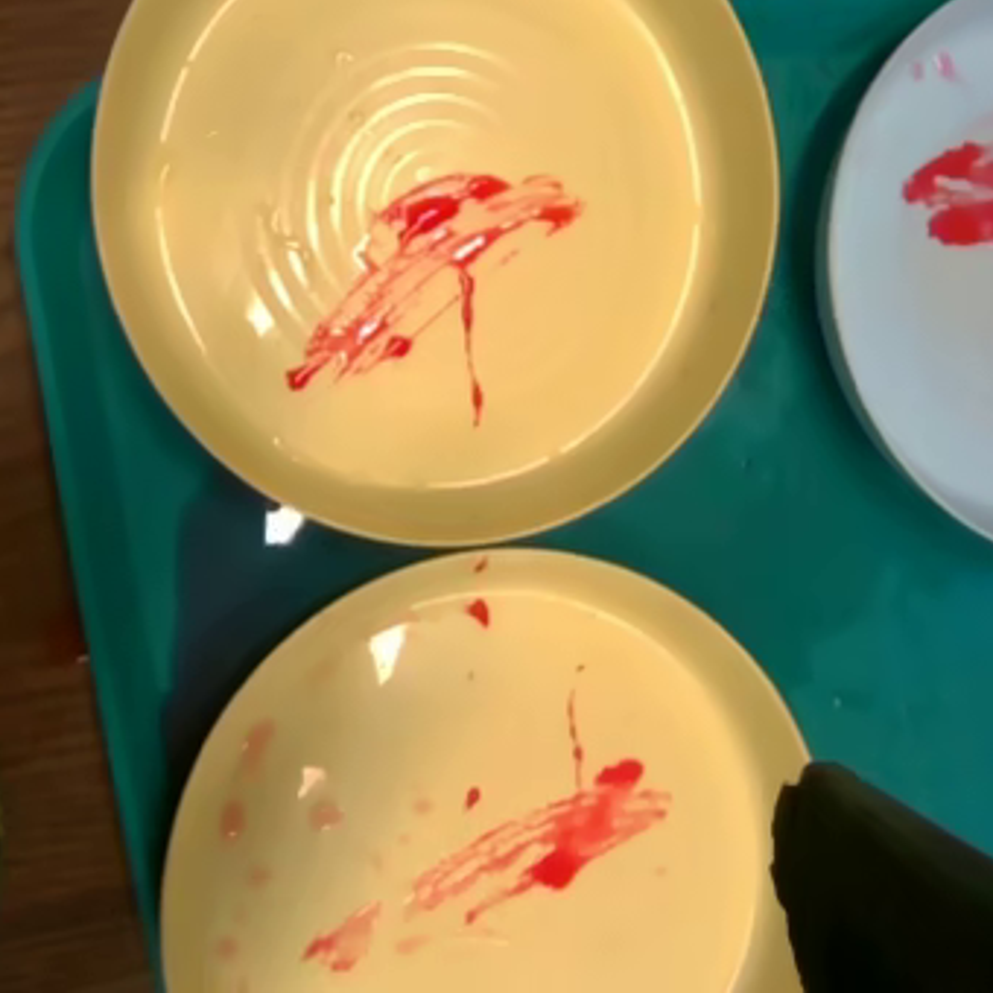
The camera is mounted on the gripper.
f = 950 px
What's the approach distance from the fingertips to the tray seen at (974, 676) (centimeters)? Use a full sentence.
The approach depth from the fingertips to the tray seen at (974, 676) is about 17.6 centimeters.
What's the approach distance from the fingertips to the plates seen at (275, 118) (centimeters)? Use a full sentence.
The approach depth from the fingertips to the plates seen at (275, 118) is about 19.8 centimeters.
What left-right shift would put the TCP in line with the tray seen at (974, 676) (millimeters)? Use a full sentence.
The lateral move that lines the hand up with the tray seen at (974, 676) is 190 millimeters right.
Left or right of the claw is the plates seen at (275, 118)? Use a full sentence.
Aligning the TCP with the plates seen at (275, 118) requires a shift to the left.
